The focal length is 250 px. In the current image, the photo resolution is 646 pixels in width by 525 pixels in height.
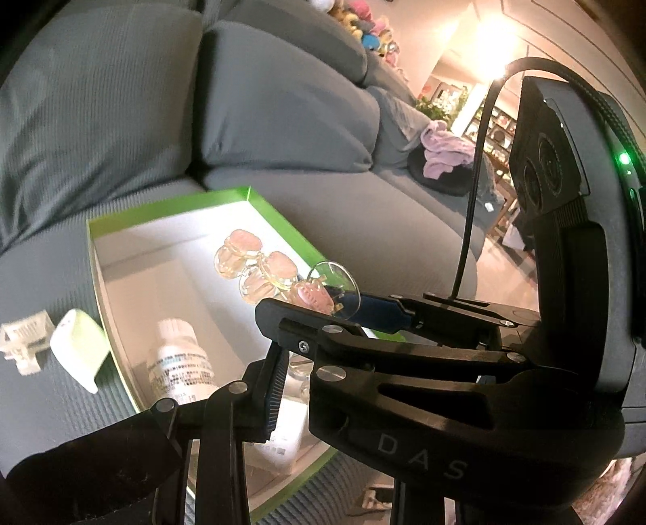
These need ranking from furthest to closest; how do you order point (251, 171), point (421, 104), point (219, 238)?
point (421, 104), point (251, 171), point (219, 238)

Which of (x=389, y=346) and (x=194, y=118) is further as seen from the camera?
(x=194, y=118)

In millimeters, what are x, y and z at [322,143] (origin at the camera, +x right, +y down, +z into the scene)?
(6, -348, 589)

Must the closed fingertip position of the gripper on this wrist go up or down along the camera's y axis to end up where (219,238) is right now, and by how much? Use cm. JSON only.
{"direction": "up", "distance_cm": 8.4}

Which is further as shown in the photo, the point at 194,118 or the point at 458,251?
the point at 458,251

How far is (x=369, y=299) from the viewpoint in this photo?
0.405 feet

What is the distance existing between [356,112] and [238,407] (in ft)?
2.600

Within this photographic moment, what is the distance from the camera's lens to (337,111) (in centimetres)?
56.8

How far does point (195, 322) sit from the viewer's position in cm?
21.8

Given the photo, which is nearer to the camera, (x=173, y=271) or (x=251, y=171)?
(x=173, y=271)

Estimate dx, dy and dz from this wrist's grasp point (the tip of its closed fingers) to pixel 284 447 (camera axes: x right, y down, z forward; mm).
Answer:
(-23, 79, 6)

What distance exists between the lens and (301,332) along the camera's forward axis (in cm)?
8.8

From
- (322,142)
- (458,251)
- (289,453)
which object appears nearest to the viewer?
(289,453)

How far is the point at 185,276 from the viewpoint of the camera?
0.247 m

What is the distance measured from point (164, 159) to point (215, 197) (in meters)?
0.180

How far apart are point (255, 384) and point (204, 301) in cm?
18.9

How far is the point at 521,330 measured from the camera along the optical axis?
0.248 feet

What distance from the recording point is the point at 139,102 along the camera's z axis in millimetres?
225

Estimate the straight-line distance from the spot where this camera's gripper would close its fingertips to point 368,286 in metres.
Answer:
0.256

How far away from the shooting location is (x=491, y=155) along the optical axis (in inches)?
123.94

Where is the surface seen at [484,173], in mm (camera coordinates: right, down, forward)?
(877, -547, 1039)

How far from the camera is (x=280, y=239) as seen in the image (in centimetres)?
28.0

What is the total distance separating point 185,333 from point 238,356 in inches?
2.63

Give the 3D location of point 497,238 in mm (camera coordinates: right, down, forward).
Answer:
(2642, -572, 3018)

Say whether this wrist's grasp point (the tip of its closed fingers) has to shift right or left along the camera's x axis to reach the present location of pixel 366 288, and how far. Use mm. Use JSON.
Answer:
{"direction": "right", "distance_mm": 69}

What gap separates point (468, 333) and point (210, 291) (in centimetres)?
23.9

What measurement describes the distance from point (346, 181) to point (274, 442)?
25.93 inches
